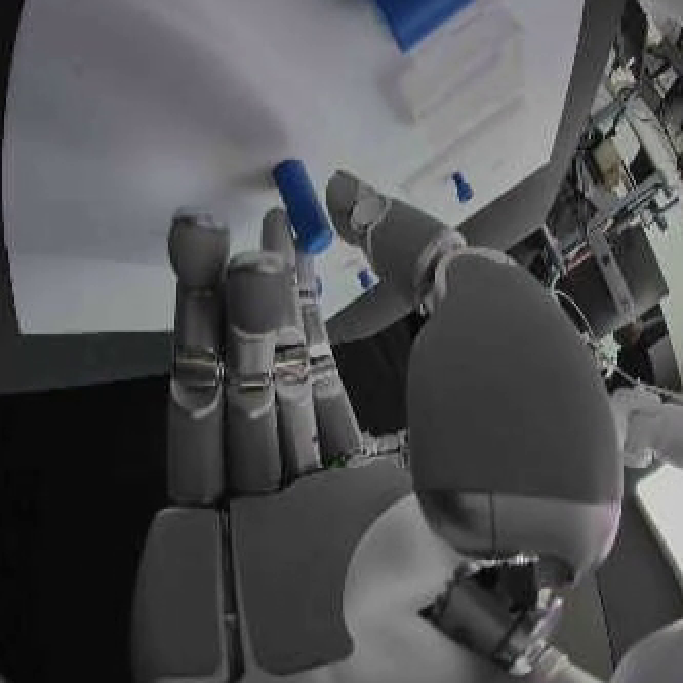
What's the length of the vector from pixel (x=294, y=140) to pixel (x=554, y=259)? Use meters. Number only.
1.348

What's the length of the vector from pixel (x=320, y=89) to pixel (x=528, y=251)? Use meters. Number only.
1.496

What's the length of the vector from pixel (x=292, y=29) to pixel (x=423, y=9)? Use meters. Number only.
0.049

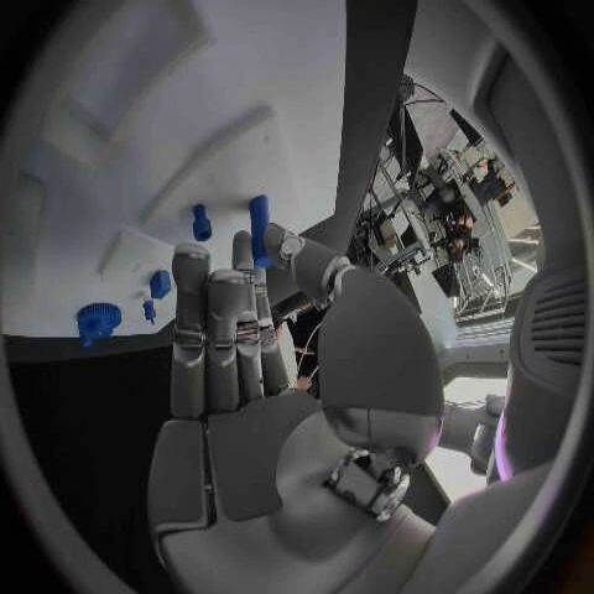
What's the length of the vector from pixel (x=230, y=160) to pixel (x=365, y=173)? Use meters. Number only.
0.167

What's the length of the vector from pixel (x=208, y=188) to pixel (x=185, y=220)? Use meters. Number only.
0.031

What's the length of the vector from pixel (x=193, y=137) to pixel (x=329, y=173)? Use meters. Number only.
0.131

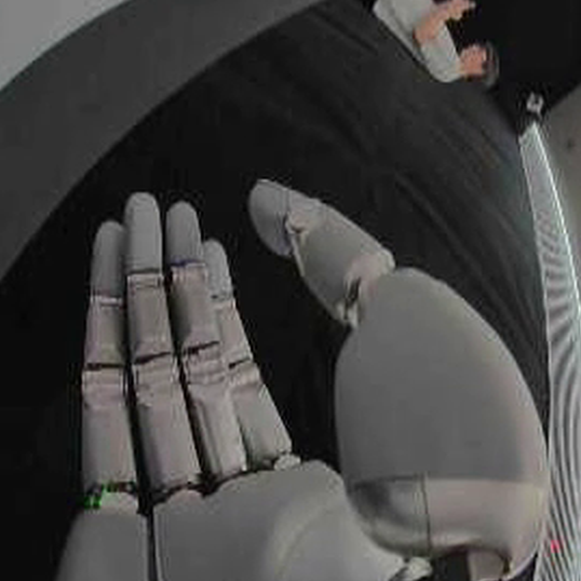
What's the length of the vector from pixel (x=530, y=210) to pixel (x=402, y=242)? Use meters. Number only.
1.790

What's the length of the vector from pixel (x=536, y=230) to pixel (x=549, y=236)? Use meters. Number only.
0.147

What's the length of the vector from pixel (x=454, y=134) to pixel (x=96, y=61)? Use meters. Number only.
1.849

